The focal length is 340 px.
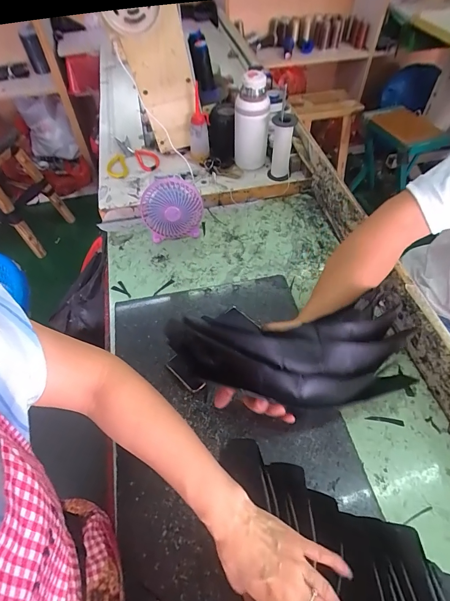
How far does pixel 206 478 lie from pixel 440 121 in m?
2.683

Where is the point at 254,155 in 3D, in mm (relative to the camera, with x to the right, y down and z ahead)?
(82, -397, 923)

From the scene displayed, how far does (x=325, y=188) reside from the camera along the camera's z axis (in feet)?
2.621

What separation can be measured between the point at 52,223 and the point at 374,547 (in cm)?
202.5

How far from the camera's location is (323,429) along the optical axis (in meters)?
0.497

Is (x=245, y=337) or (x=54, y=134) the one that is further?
(x=54, y=134)

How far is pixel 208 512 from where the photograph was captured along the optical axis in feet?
1.113

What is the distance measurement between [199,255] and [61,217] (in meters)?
1.467

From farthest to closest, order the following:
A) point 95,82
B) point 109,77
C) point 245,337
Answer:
point 95,82, point 109,77, point 245,337

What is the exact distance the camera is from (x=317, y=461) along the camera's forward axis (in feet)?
1.556

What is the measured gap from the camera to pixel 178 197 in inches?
28.70

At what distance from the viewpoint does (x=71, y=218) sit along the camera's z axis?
1888 mm

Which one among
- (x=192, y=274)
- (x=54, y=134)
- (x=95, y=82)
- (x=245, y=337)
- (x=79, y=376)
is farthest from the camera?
(x=54, y=134)

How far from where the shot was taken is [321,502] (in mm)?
409

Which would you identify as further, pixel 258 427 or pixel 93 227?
pixel 93 227

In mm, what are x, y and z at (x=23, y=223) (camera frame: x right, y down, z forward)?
(-984, -374, 1644)

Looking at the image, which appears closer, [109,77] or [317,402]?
[317,402]

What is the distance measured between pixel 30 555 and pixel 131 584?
261mm

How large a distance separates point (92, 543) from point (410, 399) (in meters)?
0.494

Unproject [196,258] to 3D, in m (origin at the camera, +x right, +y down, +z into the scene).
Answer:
(-0.063, -0.093, 0.750)

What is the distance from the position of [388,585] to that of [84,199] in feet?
6.825

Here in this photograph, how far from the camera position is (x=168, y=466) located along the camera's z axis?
0.348 metres

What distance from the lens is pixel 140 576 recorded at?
40.2 centimetres
